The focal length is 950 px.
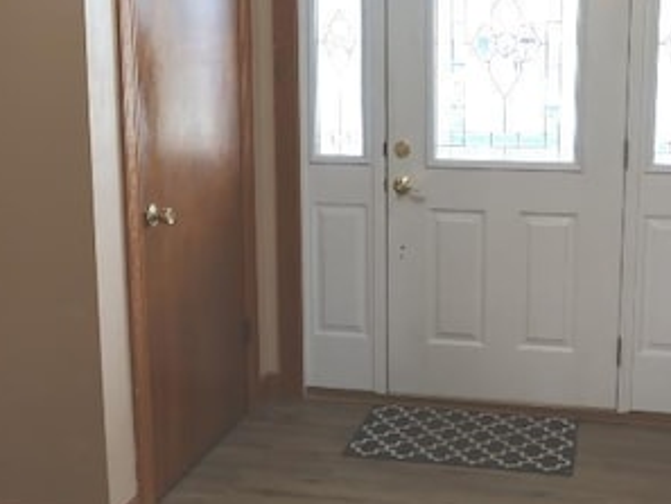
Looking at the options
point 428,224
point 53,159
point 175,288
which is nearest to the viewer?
point 53,159

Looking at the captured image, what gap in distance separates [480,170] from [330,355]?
985mm

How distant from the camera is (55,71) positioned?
2.58 meters

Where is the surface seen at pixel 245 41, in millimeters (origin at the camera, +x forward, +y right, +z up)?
(3559, -336, 789)

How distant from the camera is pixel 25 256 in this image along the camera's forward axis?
2720mm

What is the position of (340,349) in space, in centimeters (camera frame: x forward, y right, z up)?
(389, 2, -39)

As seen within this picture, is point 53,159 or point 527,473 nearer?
point 53,159

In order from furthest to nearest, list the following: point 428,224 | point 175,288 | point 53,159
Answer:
point 428,224 > point 175,288 > point 53,159

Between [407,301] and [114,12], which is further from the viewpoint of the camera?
[407,301]

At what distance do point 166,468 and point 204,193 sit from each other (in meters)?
0.92

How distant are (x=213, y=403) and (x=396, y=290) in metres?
0.83

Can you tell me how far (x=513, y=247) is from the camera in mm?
3606

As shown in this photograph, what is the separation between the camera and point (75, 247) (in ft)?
8.74

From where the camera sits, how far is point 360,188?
12.2ft

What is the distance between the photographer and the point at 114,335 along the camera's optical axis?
2.78 metres

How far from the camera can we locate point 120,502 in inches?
113

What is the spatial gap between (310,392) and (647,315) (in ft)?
4.57

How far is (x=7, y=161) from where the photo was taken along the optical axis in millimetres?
2672

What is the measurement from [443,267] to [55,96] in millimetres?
1687

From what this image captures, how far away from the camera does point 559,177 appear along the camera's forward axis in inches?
137

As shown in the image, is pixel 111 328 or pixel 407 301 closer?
pixel 111 328

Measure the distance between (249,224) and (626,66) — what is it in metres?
1.55

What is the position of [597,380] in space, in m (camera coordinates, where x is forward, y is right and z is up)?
(3.62, 1.01, -0.50)
